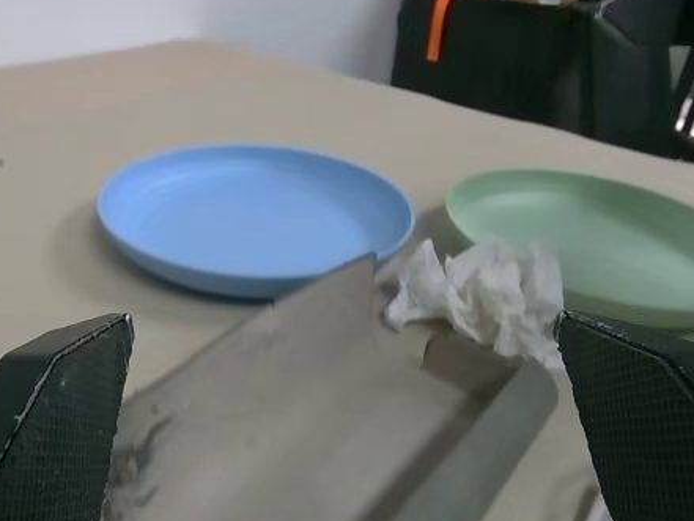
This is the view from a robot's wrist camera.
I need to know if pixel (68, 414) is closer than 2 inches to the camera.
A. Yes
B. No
B.
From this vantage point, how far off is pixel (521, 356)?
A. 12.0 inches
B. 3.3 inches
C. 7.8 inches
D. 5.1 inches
A.
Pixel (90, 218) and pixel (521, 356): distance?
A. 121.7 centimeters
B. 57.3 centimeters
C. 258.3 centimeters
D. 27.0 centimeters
D.
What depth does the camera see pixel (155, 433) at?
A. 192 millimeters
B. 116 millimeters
A.
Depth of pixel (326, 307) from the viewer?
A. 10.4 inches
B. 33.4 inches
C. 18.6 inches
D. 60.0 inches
A.
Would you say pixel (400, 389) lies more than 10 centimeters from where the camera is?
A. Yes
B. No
A.
